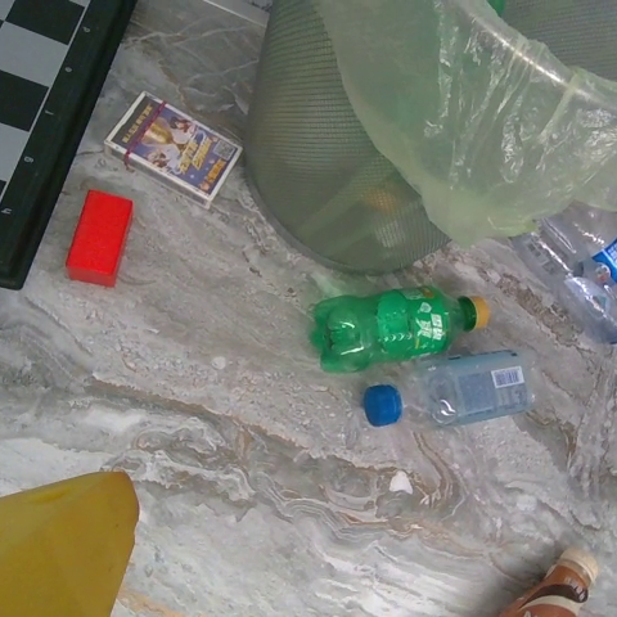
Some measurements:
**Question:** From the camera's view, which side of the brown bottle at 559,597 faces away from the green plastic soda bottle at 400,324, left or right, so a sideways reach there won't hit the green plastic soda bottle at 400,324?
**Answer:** Right.

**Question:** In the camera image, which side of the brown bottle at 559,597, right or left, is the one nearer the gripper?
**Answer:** Left.

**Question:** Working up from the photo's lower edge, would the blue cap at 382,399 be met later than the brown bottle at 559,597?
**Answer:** Yes.

